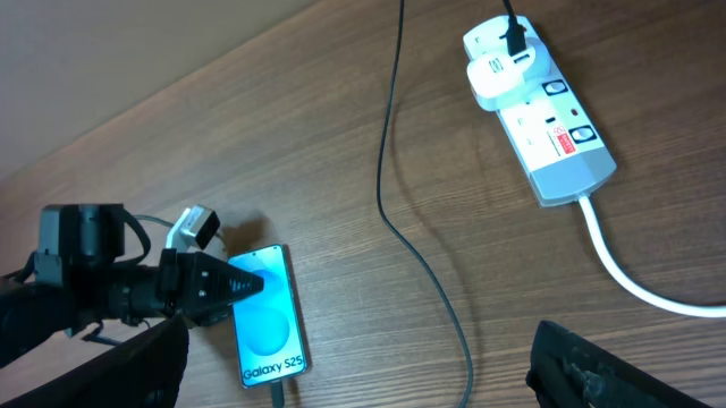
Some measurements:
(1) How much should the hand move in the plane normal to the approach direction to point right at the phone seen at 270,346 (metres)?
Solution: 0.096 metres to the left; 0.231 metres down
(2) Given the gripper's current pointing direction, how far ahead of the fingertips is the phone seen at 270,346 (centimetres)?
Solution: 22.1 centimetres
